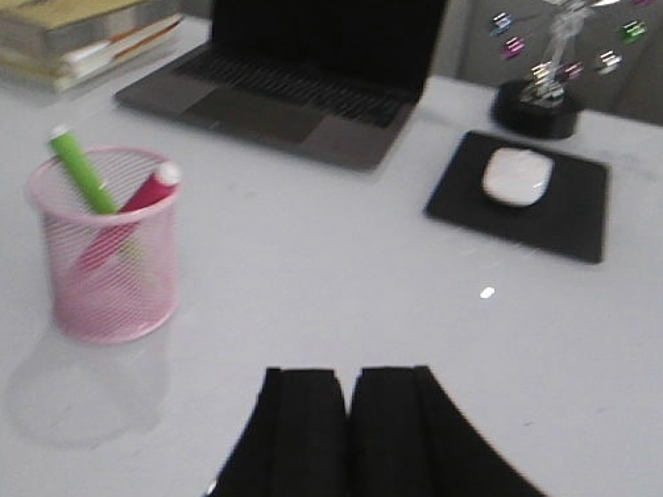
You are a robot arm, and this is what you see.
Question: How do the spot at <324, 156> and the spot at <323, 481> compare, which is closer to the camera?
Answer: spot at <323, 481>

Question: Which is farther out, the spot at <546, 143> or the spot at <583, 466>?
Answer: spot at <546, 143>

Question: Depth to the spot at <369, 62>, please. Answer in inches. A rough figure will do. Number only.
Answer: 32

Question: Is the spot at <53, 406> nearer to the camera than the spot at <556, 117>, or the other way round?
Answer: spot at <53, 406>

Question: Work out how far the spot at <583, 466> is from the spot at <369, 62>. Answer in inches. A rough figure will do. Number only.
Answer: 22

